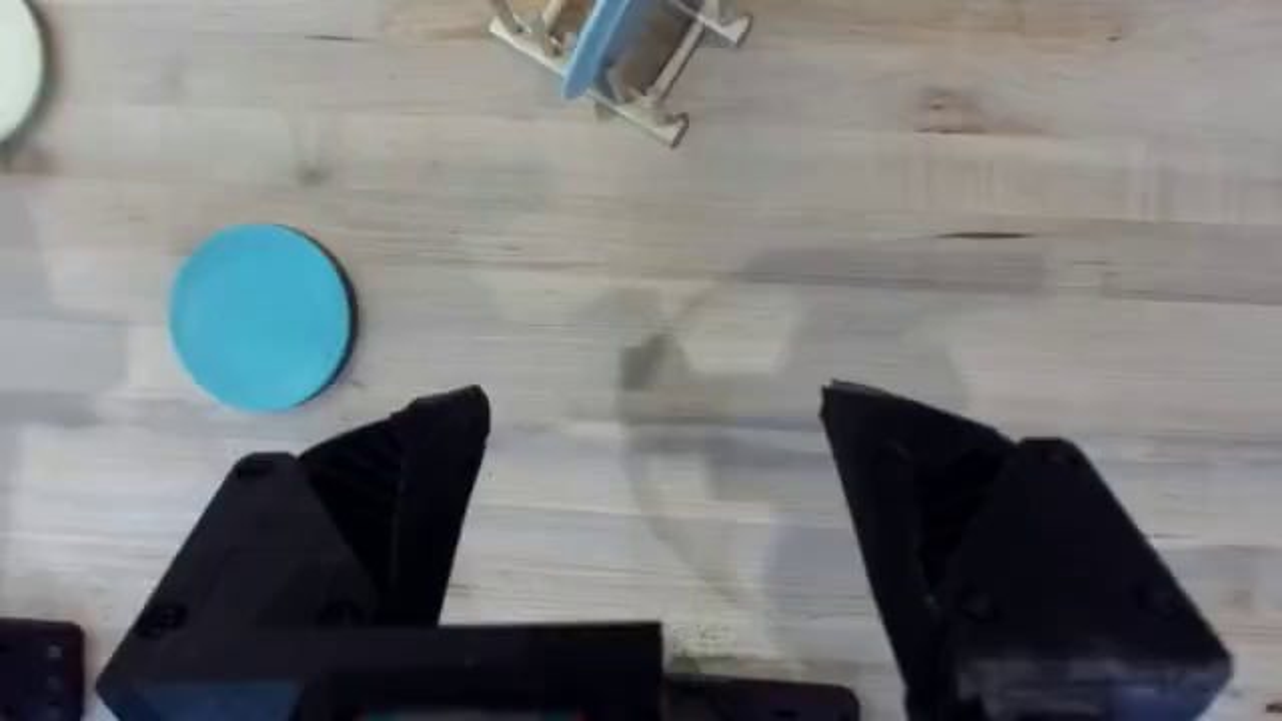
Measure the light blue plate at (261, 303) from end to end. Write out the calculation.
Real span: about 11.4 cm
Edges: (261, 225), (261, 409)
Apparent span = 409 - 225 = 184 px
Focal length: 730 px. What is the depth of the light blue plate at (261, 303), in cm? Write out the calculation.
Distance from the camera = focal length * real span / apparent span = 730 * 11.4 / 184 = 45.2 cm
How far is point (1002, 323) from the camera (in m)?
0.43
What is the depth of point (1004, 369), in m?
0.43
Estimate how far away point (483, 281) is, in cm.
44.7
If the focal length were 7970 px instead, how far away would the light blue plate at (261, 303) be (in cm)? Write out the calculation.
Distance from the camera = focal length * real span / apparent span = 7970 * 11.4 / 184 = 493.8 cm
